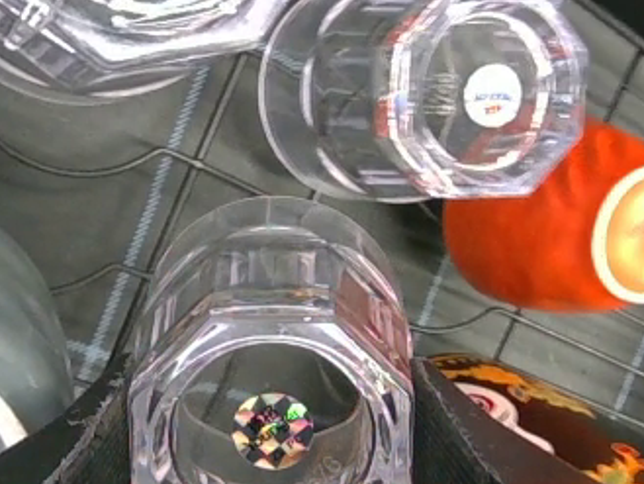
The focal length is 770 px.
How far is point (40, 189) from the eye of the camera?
8.81 inches

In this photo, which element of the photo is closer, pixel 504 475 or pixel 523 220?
pixel 504 475

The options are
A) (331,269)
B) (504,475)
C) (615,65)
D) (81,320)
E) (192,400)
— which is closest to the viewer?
(504,475)

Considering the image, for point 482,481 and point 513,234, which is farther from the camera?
point 513,234

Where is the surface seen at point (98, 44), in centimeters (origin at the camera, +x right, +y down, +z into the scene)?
(-3.6, -3.1, 12.3)

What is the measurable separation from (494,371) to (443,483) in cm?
15.4

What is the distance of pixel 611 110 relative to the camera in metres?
0.299

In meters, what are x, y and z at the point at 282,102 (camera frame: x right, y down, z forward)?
(-0.011, -0.037, 0.209)

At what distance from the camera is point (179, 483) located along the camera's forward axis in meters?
0.088

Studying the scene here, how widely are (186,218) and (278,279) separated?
112 millimetres

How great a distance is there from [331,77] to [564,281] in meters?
0.088

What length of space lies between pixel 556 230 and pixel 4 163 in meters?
0.157

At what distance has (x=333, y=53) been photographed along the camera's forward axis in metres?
0.188

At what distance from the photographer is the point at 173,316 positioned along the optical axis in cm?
13.4

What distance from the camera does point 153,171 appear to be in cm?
23.6

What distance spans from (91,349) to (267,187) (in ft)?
0.250

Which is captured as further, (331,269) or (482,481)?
(331,269)

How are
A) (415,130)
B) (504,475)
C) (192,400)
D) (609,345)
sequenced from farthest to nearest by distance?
(609,345)
(415,130)
(192,400)
(504,475)

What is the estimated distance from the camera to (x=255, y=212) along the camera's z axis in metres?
0.166

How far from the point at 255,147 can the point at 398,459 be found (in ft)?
0.547

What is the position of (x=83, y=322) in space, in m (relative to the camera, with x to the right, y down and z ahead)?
(-0.074, 0.025, 0.234)

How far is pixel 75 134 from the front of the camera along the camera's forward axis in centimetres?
22.5

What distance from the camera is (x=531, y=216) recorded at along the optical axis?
0.716ft
